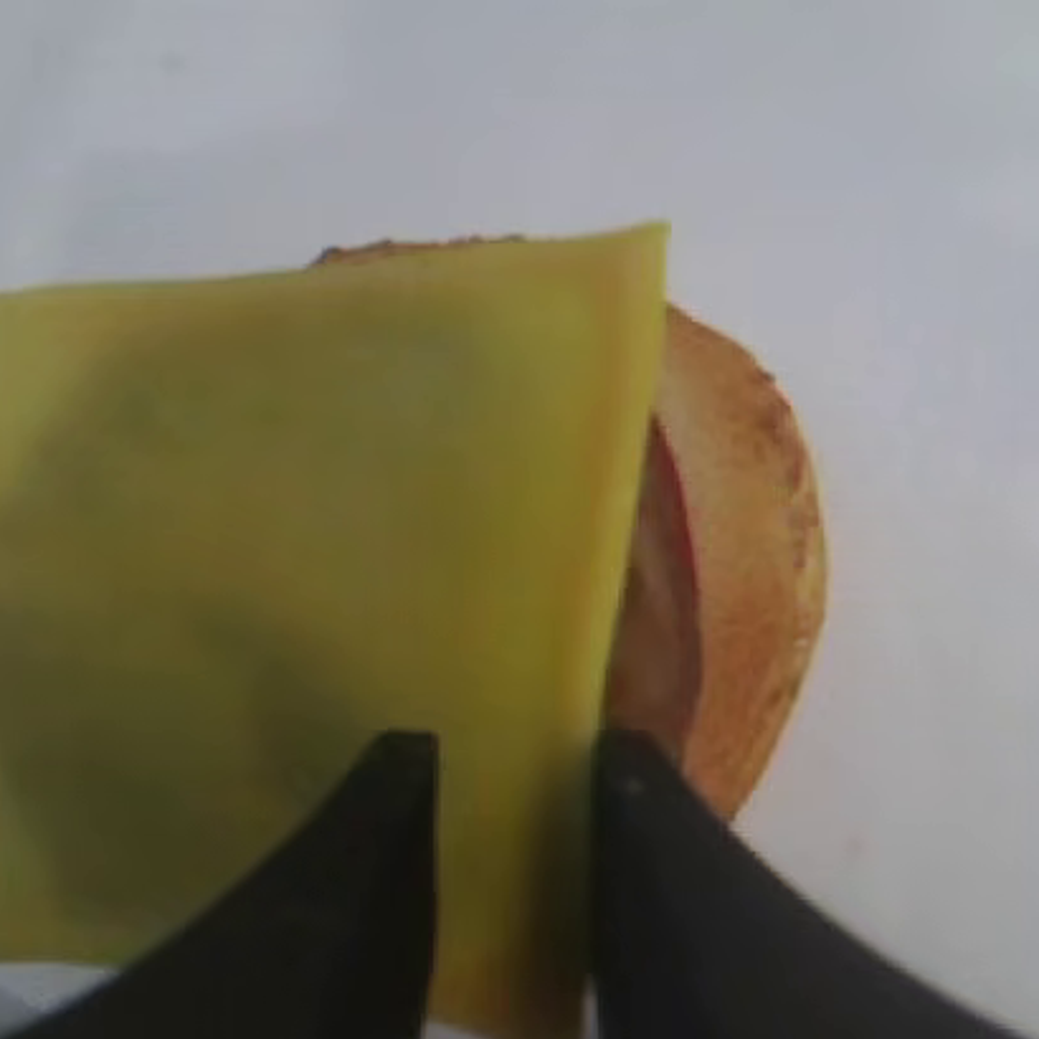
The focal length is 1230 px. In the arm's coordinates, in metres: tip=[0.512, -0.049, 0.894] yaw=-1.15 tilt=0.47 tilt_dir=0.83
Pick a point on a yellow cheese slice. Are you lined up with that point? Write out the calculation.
Yellow cheese slice: at (282, 518)
Spot straight below the gripper: (515, 820)
Gap right in the image ~ -0.026 m
Gap up in the image ~ 0.030 m
Image right, in the arm's axes = (cos(yaw), sin(yaw)) = (cos(-1.15), sin(-1.15)) = (0.408, -0.913)
Image up, in the arm's axes = (-sin(yaw), cos(yaw)) = (0.913, 0.408)
Move = gap right * image right + gap up * image up = -0.026 * (0.408, -0.913) + 0.030 * (0.913, 0.408) = (0.017, 0.036) m
Target = tip + move = (0.512, -0.049) + (0.017, 0.036) = (0.529, -0.013) m
Distance to move = sqrt(0.017**2 + 0.036**2) = 0.040 m
Lined up (within 0.02 m)? 0.040 >= 0.02, so no
